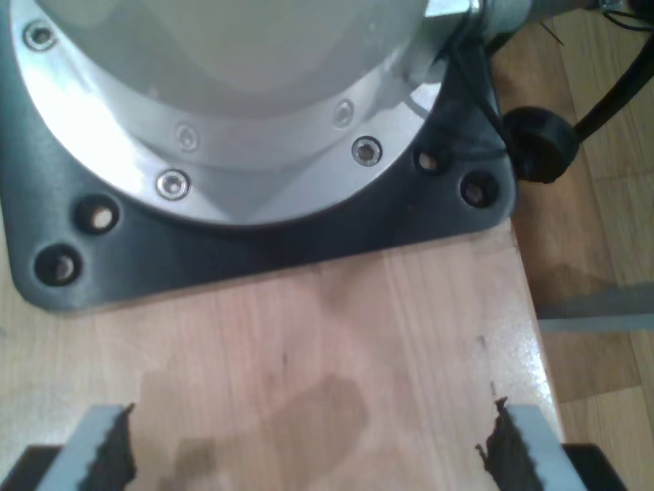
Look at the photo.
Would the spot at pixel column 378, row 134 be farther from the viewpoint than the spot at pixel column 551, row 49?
no
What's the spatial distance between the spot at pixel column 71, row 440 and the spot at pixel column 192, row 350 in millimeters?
69 millimetres
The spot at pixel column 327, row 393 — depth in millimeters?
183 millimetres
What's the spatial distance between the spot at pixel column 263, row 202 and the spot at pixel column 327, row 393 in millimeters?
62 millimetres
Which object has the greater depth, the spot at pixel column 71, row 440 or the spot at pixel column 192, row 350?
the spot at pixel column 192, row 350
